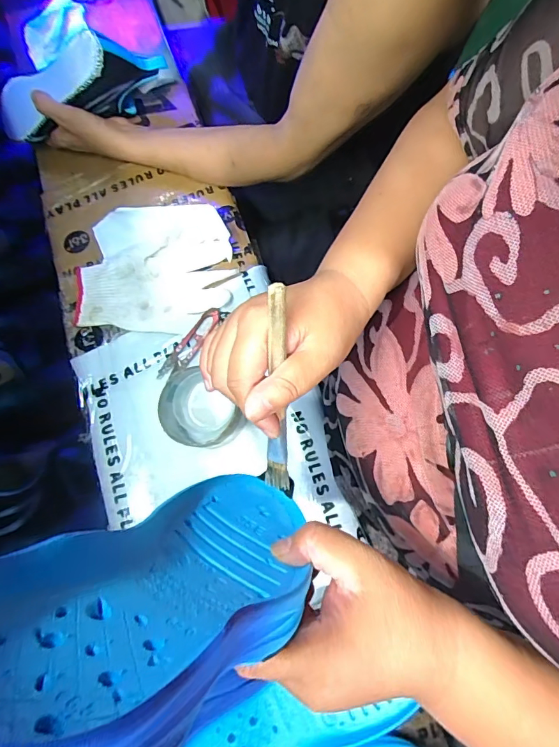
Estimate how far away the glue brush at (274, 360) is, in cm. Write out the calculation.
Edges: (278, 283), (278, 490)
Real span across the view ≈ 13.3 cm
Span in pixels = 490 − 283 = 207 px
Focal length ≈ 420 px
Depth = focal length × real span ÷ span in pixels = 420 × 13.3 ÷ 207 = 27.0 cm
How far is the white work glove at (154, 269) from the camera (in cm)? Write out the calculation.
Edges: (77, 275), (234, 275)
Real span across the view ≈ 19.8 cm
Span in pixels = 234 − 77 = 157 px
Depth = focal length × real span ÷ span in pixels = 420 × 19.8 ÷ 157 = 53.0 cm
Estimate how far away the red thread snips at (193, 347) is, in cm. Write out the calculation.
Edges: (214, 309), (160, 377)
Real span across the view ≈ 10.4 cm
Span in pixels = √((214 − 160)² + (377 − 309)²) = 87 px
Depth = focal length × real span ÷ span in pixels = 420 × 10.4 ÷ 87 = 50.2 cm
